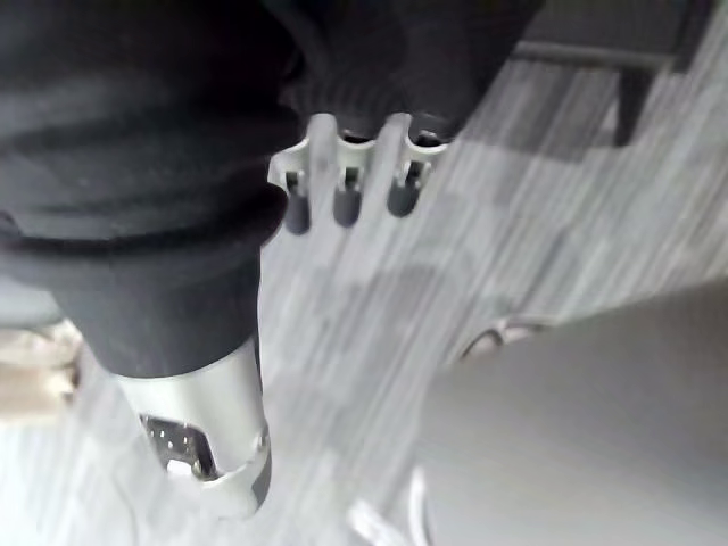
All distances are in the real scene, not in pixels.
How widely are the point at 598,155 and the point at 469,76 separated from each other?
552 mm

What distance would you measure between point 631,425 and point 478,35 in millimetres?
118

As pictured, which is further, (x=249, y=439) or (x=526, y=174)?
(x=526, y=174)

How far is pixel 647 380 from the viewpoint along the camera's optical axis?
107 millimetres

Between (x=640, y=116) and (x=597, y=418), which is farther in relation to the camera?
(x=640, y=116)

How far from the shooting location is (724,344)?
99mm

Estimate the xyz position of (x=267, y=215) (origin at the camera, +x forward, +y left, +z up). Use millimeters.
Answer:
(62, 16, 13)

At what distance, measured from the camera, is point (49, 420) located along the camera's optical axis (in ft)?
3.999

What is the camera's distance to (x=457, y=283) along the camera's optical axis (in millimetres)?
575

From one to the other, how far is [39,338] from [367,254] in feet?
4.169

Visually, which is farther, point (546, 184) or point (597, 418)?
point (546, 184)

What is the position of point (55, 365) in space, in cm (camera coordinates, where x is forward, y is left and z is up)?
(120.2, 106.5, -28.8)

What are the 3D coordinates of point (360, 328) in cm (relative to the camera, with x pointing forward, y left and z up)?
(65.6, -0.8, -8.3)

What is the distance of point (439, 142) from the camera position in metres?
0.107

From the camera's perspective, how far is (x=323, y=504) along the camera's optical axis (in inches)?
25.49

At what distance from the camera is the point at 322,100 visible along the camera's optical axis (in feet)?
0.250

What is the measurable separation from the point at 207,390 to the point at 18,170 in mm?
47

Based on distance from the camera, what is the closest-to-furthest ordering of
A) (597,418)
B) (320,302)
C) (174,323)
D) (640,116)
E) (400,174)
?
(174,323) → (597,418) → (400,174) → (640,116) → (320,302)

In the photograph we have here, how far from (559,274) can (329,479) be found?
1.768 feet

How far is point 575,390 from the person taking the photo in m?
0.117

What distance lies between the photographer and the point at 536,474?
115 millimetres

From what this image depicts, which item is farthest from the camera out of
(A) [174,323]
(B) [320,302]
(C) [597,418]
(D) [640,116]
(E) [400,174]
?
(B) [320,302]

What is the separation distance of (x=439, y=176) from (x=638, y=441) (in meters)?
0.565
